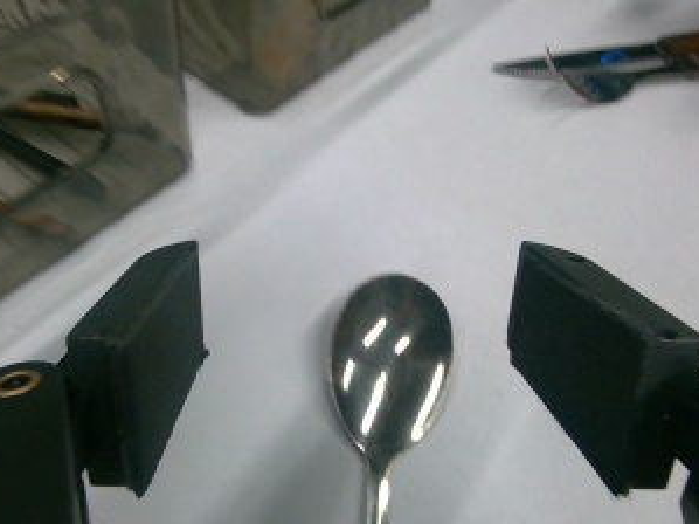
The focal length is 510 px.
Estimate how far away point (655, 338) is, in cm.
6.6
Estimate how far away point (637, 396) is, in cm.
6.8
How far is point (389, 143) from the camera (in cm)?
22.0
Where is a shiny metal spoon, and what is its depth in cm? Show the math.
Position in the image: (391, 354)
Opposite edges: (335, 398), (440, 398)
Span in the image = 440 - 335 = 105 px
Actual span ≈ 3.1 cm
Distance from the camera = focal length · actual span / span in the image = 510 · 3.1 / 105 = 15.1 cm
